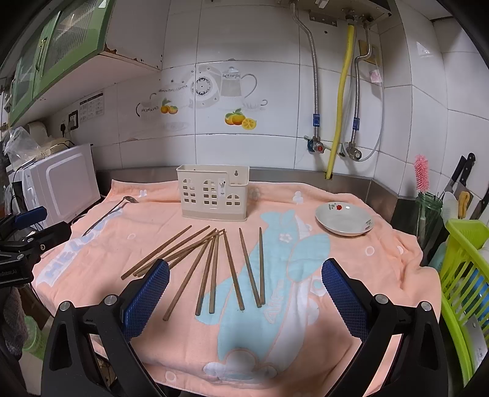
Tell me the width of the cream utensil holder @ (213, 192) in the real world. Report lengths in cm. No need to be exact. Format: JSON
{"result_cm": 19}
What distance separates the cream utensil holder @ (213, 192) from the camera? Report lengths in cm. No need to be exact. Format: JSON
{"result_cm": 49}
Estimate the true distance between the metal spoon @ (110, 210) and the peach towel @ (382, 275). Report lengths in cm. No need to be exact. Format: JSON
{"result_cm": 77}
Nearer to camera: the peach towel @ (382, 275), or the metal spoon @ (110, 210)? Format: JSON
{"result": "peach towel"}
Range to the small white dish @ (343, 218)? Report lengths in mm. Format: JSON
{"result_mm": 521}
